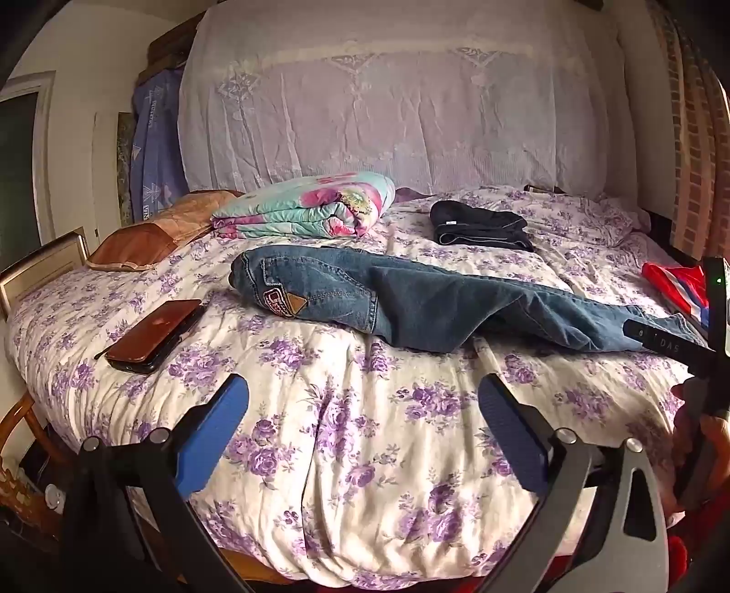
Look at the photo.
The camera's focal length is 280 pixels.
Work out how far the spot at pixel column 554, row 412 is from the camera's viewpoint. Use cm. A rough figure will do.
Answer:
approximately 19 centimeters
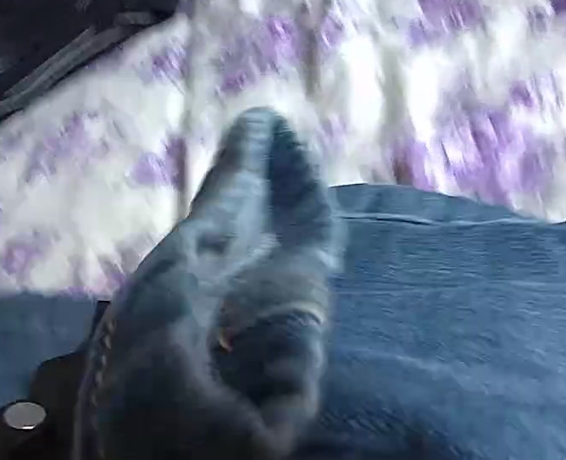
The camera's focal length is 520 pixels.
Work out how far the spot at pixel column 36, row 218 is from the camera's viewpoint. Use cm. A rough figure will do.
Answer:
approximately 29 centimeters
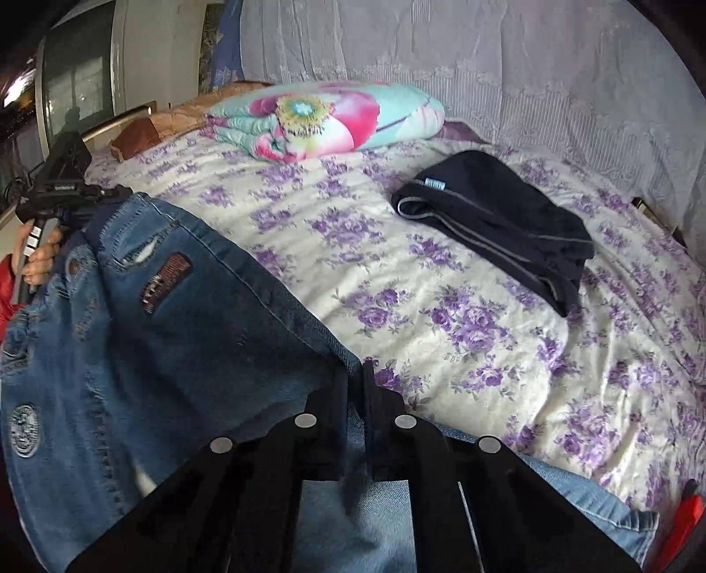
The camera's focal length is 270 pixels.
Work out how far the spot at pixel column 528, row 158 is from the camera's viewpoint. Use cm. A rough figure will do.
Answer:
approximately 39 centimeters
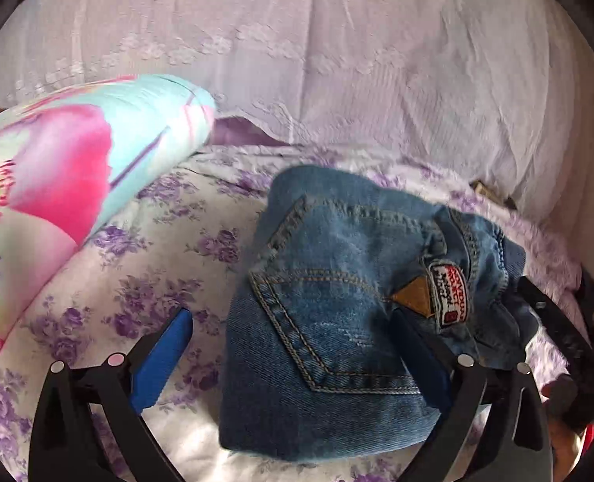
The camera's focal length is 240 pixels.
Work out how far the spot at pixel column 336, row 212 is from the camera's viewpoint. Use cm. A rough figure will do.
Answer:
approximately 13 centimeters
